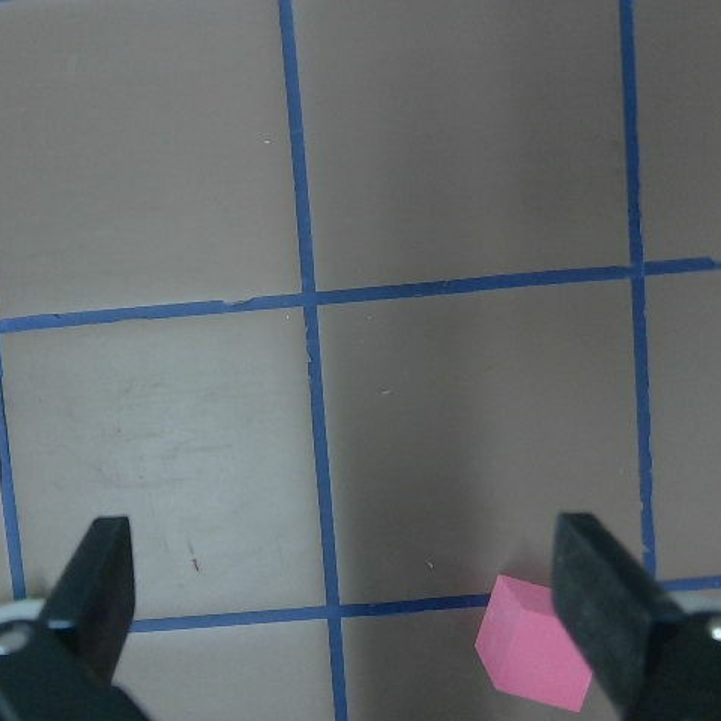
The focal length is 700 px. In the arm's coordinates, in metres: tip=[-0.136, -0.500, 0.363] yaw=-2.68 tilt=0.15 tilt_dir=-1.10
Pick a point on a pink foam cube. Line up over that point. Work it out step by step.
Pink foam cube: pixel (527, 652)
Spot straight below the gripper: (319, 383)
Gap right in the picture ≈ 0.138 m
Gap up in the picture ≈ -0.178 m
Picture right, in the arm's axes = (cos(yaw), sin(yaw)) = (cos(-2.68), sin(-2.68)) = (-0.895, -0.445)
Picture up, in the arm's axes = (-sin(yaw), cos(yaw)) = (0.445, -0.895)
Move = gap right * picture right + gap up * picture up = 0.138 * (-0.895, -0.445) + (-0.178) * (0.445, -0.895) = (-0.203, 0.098) m
New position = tip + move = (-0.136, -0.500) + (-0.203, 0.098) = (-0.339, -0.402) m
Distance to move = sqrt((-0.203)^2 + 0.098^2) = 0.225 m
Lined up already (within 0.02 m)? 0.225 >= 0.02, so no
